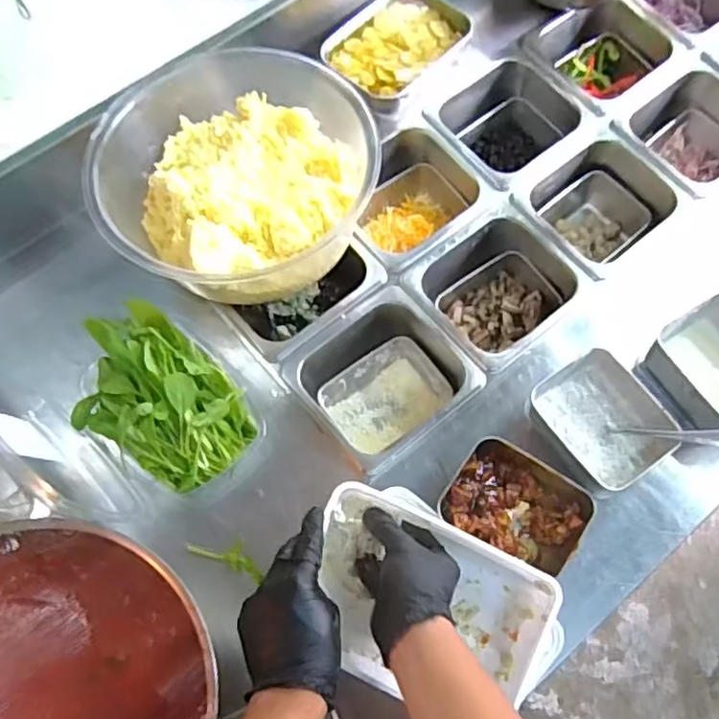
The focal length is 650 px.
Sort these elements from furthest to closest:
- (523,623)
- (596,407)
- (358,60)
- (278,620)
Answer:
(358,60) > (596,407) > (523,623) > (278,620)

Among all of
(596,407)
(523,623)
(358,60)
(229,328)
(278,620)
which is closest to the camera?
(278,620)

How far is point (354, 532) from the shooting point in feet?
1.97

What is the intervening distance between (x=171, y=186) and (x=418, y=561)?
1.585ft

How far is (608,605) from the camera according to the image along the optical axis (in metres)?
0.60

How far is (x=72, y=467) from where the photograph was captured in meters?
0.67

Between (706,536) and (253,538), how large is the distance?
1196 millimetres

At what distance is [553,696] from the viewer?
1.26m

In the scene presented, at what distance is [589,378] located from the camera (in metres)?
0.68

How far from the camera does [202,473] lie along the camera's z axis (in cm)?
65.8

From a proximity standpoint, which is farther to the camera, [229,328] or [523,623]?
[229,328]

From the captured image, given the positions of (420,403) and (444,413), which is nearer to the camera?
(444,413)

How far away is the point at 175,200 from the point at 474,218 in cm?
33.7

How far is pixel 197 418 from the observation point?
66.7 centimetres

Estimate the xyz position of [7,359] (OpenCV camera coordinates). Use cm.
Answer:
(-37.6, 0.8, 73.9)

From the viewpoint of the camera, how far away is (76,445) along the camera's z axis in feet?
2.25

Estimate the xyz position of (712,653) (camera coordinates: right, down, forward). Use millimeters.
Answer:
(770, 641, 1288)

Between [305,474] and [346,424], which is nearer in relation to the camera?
[305,474]

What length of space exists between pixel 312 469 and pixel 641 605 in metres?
1.02

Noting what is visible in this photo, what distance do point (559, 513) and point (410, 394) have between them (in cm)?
24.6

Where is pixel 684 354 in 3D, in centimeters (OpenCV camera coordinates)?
(36.6, -0.2, 71.1)

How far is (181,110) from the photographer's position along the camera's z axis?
806 millimetres

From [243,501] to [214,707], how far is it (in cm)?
22.3
